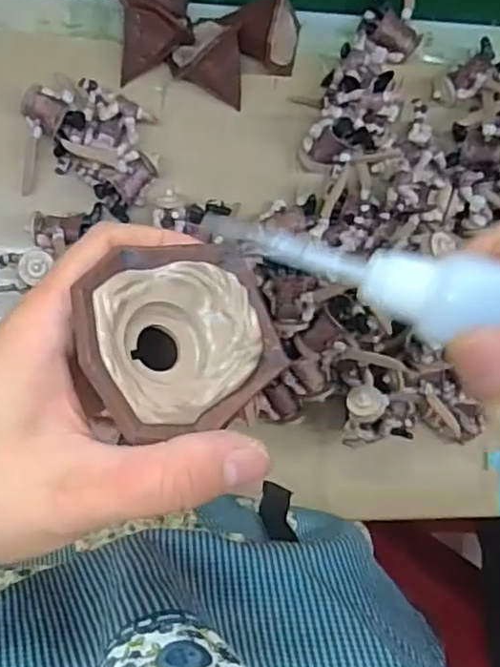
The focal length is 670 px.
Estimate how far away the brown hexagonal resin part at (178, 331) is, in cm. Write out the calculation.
Opposite edges: (69, 359), (288, 359)
Actual size ≈ 6.9 cm
Apparent size = 288 - 69 = 219 px
Distance = focal length * actual size / apparent size = 670 * 6.9 / 219 = 21.1 cm
